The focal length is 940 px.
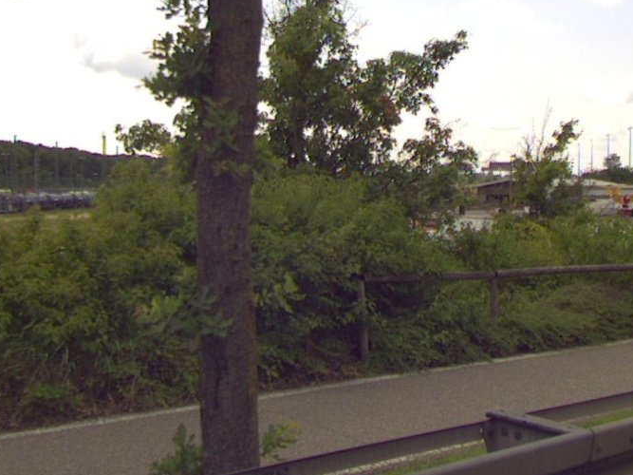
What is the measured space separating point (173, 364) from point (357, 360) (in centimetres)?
199

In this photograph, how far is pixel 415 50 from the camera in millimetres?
12058

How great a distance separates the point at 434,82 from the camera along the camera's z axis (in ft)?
40.3

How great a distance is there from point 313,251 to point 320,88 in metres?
3.68

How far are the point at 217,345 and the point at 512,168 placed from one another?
16.1m

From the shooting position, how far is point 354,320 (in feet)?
28.2

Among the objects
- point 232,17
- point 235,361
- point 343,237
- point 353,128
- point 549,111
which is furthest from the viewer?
point 549,111

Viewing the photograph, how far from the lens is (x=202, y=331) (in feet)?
25.1

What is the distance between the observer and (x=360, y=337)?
8.62 meters

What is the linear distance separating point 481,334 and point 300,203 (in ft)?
7.15

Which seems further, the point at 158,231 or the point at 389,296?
the point at 389,296

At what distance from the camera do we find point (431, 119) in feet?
39.0

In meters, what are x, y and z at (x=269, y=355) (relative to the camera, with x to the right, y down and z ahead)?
(-0.37, 0.90, 7.44)

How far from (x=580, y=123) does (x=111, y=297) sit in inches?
666

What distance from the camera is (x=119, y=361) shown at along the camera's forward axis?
21.7 ft

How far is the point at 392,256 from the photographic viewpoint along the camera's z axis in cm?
861

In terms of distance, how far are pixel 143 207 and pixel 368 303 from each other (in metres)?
2.13

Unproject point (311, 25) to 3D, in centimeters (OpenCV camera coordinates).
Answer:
(-6, -229, 1052)

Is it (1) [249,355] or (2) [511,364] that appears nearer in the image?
(1) [249,355]

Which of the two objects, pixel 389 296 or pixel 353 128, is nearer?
pixel 389 296

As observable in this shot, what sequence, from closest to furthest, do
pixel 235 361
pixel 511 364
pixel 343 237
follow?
pixel 235 361, pixel 343 237, pixel 511 364

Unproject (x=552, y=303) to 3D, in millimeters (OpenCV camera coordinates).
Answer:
(2707, 728, 10944)

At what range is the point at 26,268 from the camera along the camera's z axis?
6.50m
